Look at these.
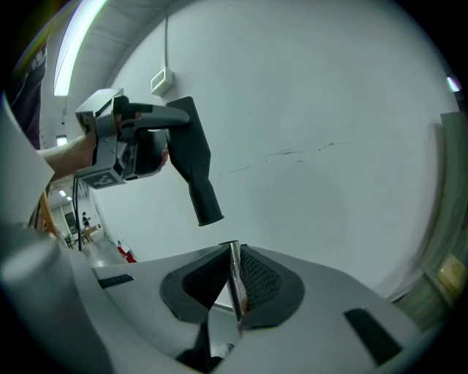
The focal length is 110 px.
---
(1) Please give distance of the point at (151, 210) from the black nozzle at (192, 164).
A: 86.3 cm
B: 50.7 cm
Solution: B
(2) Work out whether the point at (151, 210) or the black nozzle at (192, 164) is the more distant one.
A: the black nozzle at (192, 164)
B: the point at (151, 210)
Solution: B
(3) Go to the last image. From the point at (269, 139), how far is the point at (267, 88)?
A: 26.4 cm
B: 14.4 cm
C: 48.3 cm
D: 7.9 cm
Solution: B
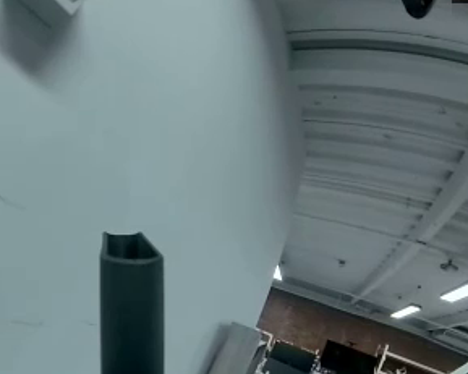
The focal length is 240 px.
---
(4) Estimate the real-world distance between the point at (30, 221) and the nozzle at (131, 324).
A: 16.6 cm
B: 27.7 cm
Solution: B
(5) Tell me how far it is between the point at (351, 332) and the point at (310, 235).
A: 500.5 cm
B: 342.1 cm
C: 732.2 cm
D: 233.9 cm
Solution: B
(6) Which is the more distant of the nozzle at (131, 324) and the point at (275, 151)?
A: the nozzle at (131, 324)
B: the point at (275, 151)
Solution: B
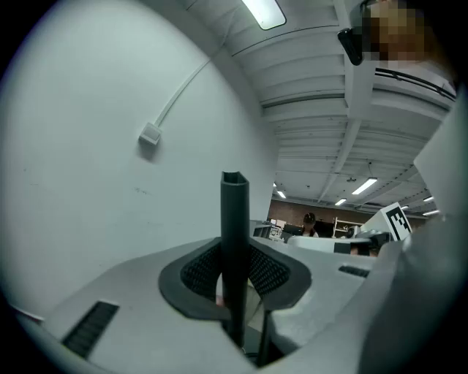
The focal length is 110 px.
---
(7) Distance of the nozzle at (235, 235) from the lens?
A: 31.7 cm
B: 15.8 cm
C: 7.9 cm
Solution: C
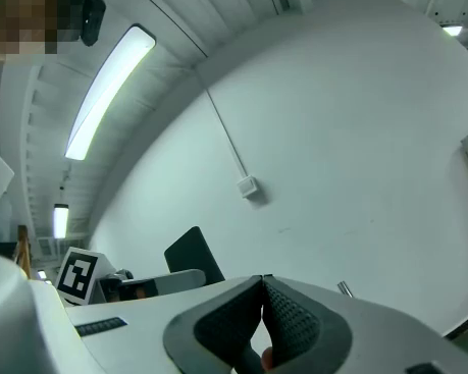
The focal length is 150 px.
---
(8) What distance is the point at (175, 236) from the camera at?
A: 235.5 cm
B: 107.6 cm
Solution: B
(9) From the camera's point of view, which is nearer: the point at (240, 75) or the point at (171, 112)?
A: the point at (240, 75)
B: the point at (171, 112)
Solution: A
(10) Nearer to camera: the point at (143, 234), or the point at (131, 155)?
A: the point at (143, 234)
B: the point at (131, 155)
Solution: A
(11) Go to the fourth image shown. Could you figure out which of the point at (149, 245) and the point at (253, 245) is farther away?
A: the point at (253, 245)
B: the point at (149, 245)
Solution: B
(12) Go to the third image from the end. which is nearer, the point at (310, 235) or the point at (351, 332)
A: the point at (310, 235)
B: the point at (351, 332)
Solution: A
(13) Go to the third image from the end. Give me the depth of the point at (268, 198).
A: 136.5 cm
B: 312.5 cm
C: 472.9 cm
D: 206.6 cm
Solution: A
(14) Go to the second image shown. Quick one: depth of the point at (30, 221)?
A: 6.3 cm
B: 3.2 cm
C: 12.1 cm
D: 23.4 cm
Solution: D
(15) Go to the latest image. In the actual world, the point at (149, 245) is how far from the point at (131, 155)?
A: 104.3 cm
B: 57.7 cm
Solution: A
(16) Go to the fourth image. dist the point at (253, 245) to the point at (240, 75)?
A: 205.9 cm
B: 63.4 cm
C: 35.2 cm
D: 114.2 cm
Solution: D
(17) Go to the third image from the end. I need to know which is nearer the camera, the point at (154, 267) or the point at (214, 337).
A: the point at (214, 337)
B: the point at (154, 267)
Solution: B
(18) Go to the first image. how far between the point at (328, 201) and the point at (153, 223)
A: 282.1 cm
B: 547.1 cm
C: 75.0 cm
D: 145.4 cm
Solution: C
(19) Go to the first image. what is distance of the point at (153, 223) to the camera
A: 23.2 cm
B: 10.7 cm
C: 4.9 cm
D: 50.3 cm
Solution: D
